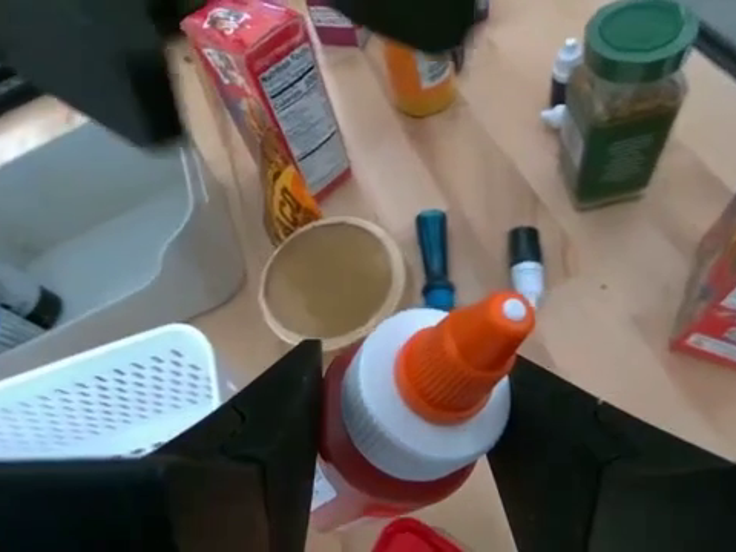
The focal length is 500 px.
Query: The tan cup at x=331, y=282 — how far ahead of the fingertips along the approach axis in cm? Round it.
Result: 9 centimetres
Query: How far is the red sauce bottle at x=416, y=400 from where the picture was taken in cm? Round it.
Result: 7 centimetres
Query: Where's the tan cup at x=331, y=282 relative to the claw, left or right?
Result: left
